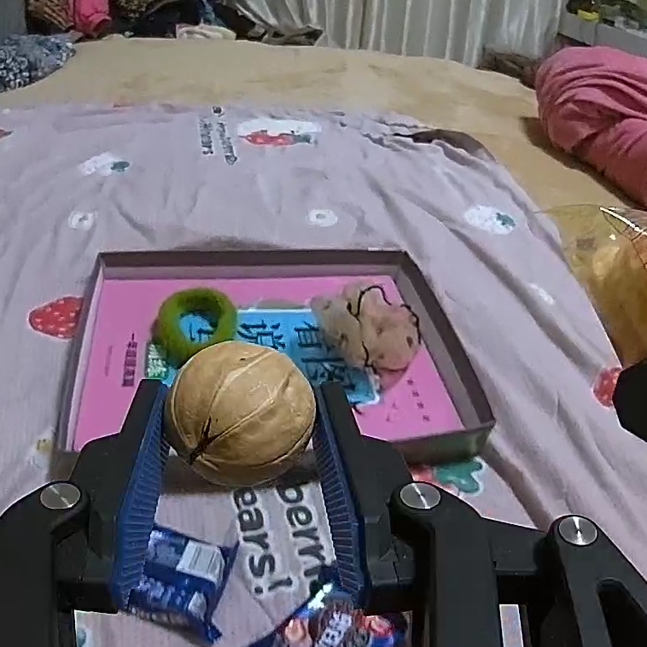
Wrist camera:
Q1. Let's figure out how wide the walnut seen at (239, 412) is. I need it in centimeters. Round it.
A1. Roughly 3 cm.

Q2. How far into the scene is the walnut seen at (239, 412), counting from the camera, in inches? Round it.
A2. I'd say 4 in.

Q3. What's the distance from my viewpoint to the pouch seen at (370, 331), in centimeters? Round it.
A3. Roughly 40 cm from the viewpoint.

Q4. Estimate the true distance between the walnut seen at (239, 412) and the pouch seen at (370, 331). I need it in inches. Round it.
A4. The distance is about 12 in.

